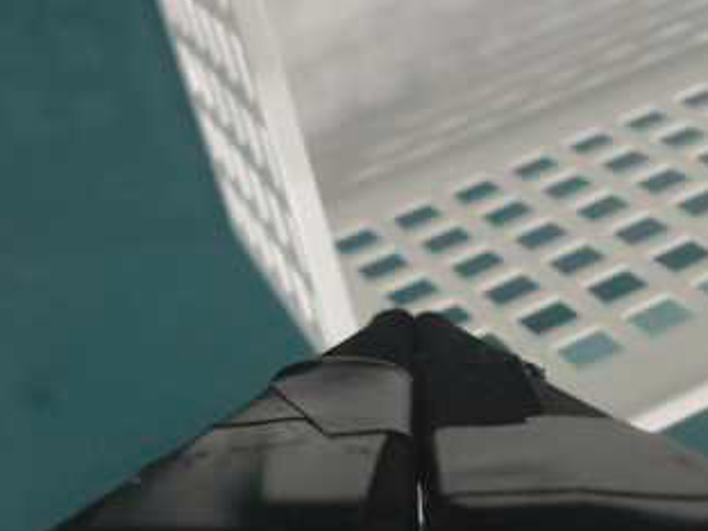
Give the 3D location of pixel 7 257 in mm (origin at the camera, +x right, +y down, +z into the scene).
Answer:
(-78, -2, 329)

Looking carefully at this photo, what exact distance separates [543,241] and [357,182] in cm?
5.9

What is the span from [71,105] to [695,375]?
0.503 ft

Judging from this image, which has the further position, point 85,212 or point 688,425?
point 688,425

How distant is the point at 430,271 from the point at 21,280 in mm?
94

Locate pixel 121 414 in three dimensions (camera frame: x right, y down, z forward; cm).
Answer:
(-5.6, 3.6, 34.9)

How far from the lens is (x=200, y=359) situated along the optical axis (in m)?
0.353

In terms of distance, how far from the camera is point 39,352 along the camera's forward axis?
33.8 cm

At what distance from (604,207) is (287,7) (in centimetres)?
8.6

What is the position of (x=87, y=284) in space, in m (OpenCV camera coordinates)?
(-0.061, 0.004, 0.337)

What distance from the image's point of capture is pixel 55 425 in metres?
0.344

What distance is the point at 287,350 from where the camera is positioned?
1.181 feet

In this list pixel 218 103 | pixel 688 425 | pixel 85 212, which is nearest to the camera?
pixel 218 103

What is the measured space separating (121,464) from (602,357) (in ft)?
0.435

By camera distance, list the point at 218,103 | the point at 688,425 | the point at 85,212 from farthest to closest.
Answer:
the point at 688,425, the point at 85,212, the point at 218,103

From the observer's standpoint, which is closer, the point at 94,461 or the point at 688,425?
the point at 94,461

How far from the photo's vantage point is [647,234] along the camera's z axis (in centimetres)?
30.2

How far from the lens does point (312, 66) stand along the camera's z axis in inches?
13.42

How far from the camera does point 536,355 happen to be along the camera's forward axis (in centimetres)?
26.9

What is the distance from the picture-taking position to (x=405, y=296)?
12.07 inches

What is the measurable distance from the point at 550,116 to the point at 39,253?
0.422 ft

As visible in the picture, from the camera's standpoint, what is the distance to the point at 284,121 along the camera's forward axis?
0.699 ft

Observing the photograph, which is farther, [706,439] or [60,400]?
[706,439]
